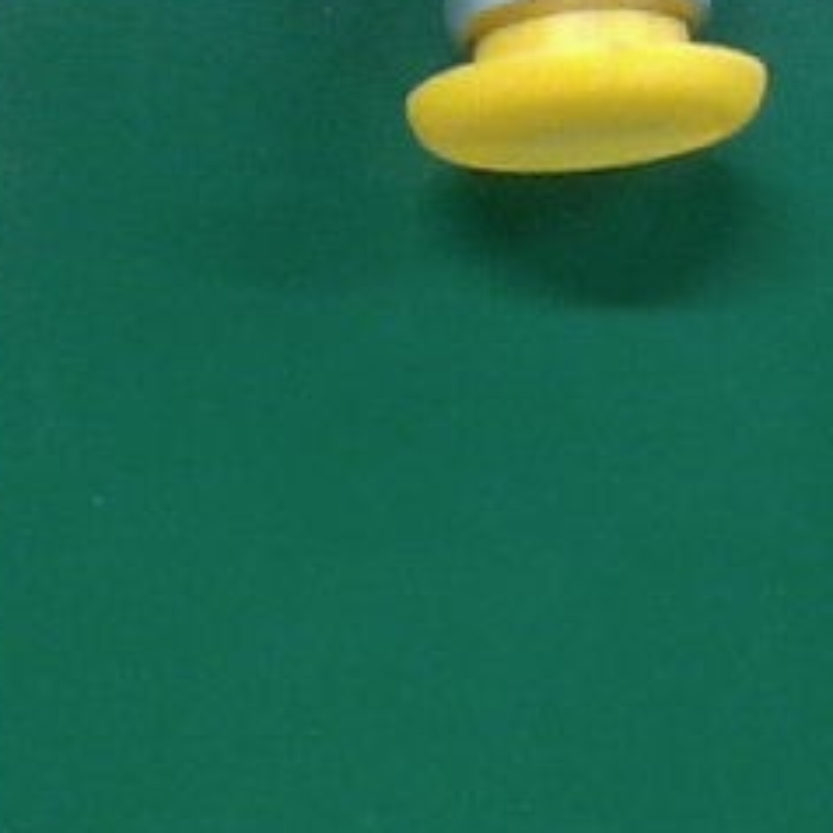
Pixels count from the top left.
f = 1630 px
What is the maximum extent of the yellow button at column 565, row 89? 3.8 cm
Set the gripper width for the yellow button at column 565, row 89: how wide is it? 1.7 cm
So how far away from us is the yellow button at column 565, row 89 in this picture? 16.4 cm
